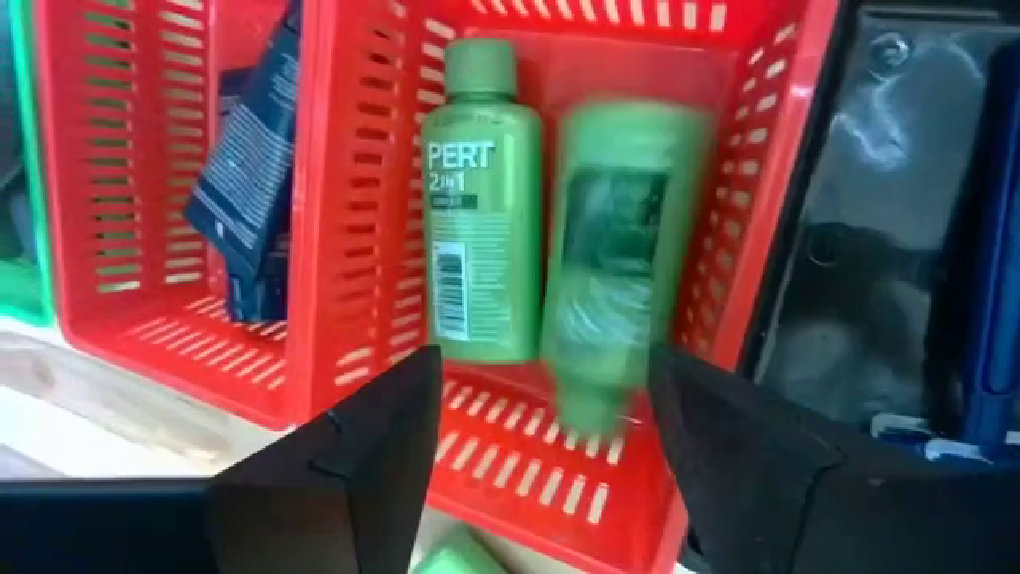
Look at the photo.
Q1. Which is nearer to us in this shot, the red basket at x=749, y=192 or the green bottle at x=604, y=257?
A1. red basket

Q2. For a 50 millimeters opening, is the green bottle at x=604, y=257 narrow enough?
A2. yes

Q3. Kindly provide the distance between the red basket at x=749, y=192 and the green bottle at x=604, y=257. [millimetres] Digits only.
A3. 43

